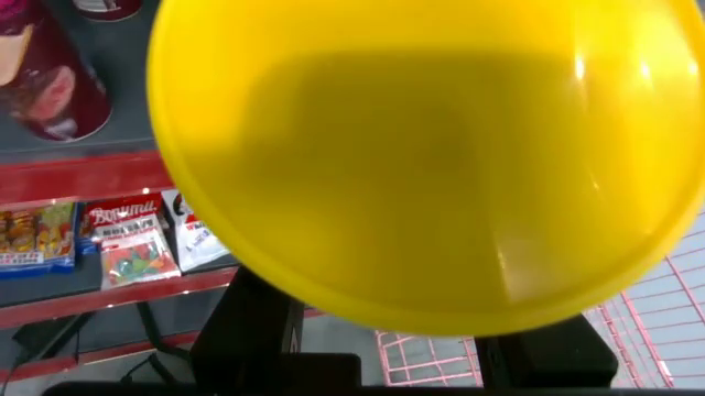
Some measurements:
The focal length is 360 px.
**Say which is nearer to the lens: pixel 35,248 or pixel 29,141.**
Pixel 29,141.

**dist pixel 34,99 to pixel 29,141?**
6.2 centimeters.

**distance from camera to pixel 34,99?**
23.9 centimeters.

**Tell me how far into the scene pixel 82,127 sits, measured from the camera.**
27.7 centimeters.

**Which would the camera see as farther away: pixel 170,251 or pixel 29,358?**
Pixel 29,358.

